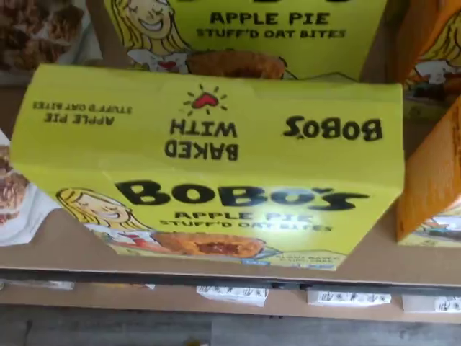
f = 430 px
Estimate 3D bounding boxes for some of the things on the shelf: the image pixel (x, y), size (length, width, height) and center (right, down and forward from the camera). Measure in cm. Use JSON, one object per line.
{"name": "yellow-green snack box", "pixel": [296, 174], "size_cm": [15.0, 6.0, 15.3], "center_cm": [-0.5, 1.2, 24.2]}

